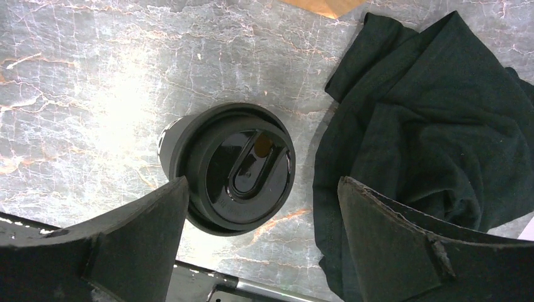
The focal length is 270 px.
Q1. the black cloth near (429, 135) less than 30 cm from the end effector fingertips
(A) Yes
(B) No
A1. A

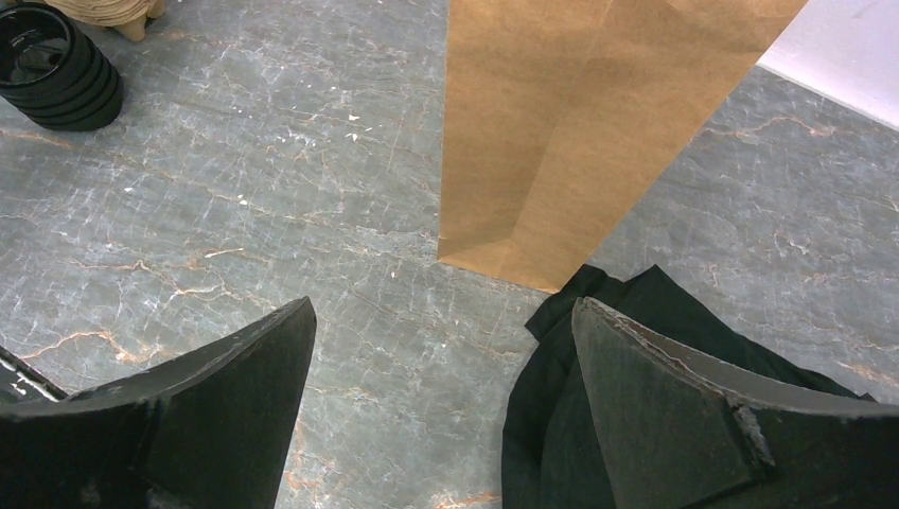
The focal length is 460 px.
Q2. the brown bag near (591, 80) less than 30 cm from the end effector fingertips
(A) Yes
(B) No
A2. A

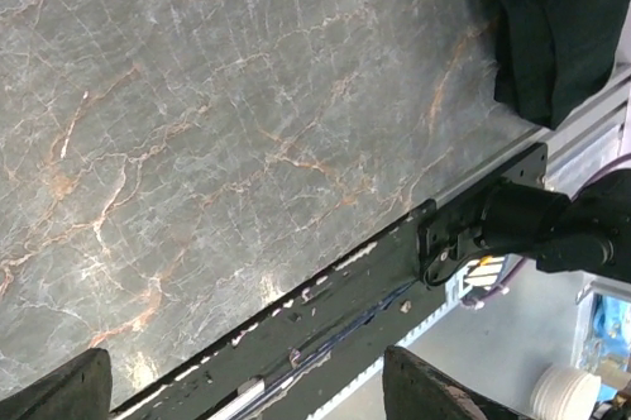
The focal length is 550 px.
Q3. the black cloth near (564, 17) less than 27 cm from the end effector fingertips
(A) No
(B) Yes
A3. A

